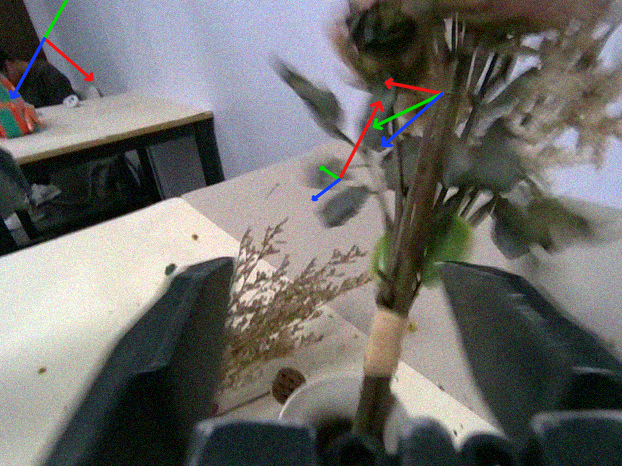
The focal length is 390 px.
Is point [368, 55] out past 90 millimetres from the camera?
yes

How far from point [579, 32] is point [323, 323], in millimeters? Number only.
316

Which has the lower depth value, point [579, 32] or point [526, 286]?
point [526, 286]

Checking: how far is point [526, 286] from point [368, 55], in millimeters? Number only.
92

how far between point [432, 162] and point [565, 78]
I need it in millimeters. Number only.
50

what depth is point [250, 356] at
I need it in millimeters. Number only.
308

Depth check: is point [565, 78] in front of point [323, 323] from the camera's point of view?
yes

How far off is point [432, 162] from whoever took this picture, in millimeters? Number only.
133

